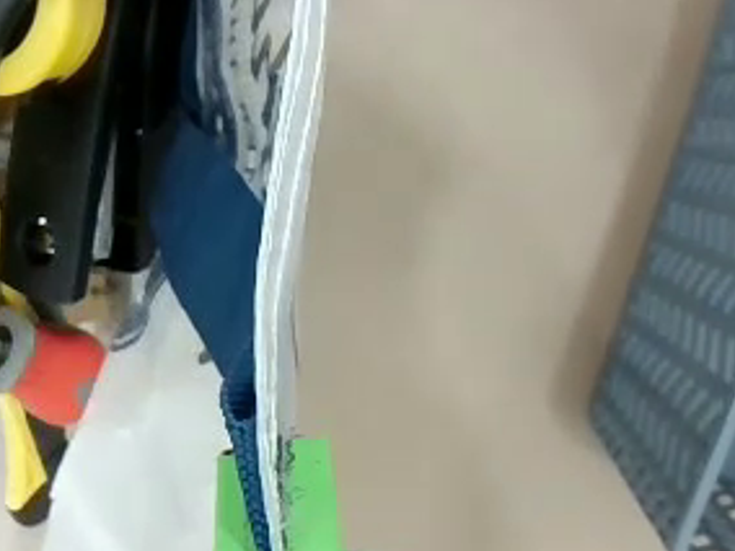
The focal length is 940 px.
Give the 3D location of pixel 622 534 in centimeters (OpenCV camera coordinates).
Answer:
(11.4, 11.4, 39.4)

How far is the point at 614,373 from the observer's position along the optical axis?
361 mm

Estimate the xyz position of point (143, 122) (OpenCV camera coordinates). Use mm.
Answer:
(-58, -40, 235)

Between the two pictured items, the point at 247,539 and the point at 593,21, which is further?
the point at 593,21

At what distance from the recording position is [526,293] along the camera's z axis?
372 mm

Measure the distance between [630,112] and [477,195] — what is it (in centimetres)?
7.1

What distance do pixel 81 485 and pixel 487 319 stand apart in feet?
0.595

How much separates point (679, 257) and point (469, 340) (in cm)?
9.2

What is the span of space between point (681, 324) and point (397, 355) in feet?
0.387

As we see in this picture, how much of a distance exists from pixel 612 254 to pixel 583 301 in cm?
2.2

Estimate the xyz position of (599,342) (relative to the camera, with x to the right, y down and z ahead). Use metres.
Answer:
(0.096, 0.028, 0.378)

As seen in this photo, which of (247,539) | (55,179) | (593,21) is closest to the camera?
(247,539)

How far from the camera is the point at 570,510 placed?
39.0 centimetres

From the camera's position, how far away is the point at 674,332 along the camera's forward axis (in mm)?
307

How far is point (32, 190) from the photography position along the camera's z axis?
9.04 inches

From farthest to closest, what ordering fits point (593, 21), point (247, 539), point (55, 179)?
point (593, 21), point (55, 179), point (247, 539)

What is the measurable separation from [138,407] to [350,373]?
8.7 centimetres

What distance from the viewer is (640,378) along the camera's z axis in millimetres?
326

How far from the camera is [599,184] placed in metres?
0.366

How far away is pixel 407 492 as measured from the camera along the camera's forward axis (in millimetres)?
383

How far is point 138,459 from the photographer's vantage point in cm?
37.0

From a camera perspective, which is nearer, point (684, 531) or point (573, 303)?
point (684, 531)
